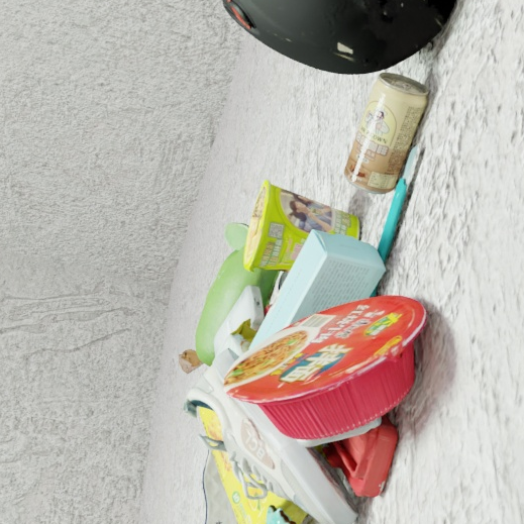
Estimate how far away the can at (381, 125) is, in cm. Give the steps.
Edge pixels: (408, 77), (366, 190)
Physical size parallel to the image plane: about 12.7 cm
Size in the image = sqrt((408 - 366)^2 + (190 - 77)^2) = 121 px
Focal length: about 930 px
Distance = focal length * physical size / size in the image = 930 * 12.7 / 121 = 97.6 cm
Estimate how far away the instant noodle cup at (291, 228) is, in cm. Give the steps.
Edge pixels: (248, 225), (360, 225)
Physical size parallel to the image plane: about 13.7 cm
Size in the image = 360 - 248 = 112 px
Distance = focal length * physical size / size in the image = 930 * 13.7 / 112 = 113.8 cm
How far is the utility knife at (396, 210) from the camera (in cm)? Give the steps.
Edge pixels: (417, 145), (381, 258)
Physical size parallel to the image plane: about 12.5 cm
Size in the image = sqrt((417 - 381)^2 + (258 - 145)^2) = 119 px
Distance = focal length * physical size / size in the image = 930 * 12.5 / 119 = 97.7 cm
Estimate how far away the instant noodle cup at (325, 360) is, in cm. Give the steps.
Edge pixels: (238, 400), (419, 301)
Physical size parallel to the image plane: about 18.5 cm
Size in the image = sqrt((419 - 238)^2 + (400 - 301)^2) = 206 px
Distance = focal length * physical size / size in the image = 930 * 18.5 / 206 = 83.5 cm
